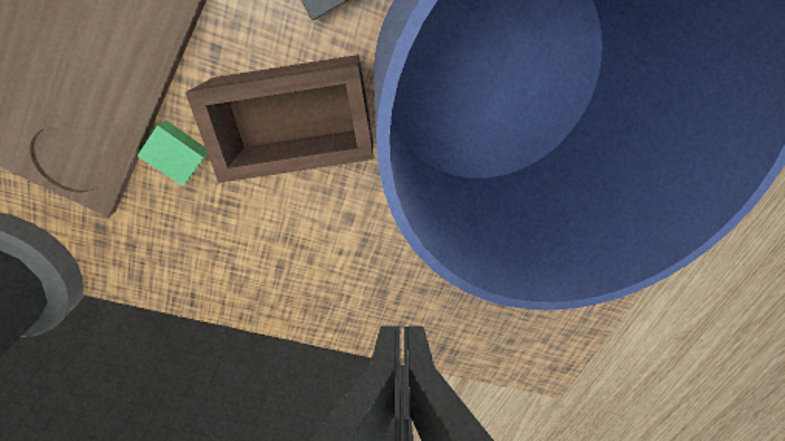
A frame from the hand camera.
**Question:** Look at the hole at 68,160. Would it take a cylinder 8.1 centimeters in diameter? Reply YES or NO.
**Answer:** NO.

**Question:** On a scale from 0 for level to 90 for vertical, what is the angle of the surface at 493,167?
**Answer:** Roughly 2 deg.

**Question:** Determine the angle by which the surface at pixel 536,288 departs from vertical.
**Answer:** Roughly 0 deg.

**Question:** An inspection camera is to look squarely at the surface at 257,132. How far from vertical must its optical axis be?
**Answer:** Roughly 0 deg.

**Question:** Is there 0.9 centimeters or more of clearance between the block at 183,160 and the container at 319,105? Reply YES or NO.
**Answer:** YES.

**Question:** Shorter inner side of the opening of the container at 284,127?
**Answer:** Roughly 3.2 centimeters.

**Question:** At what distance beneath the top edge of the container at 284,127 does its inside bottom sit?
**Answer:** Roughly 3.5 centimeters.

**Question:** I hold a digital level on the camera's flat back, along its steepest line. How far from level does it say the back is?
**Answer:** Roughly 28 deg.

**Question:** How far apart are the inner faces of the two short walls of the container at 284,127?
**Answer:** Roughly 6.8 centimeters.

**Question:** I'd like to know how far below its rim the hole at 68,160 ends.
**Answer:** Roughly 0.4 centimeters.

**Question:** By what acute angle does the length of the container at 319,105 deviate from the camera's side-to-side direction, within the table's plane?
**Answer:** Roughly 8 deg.

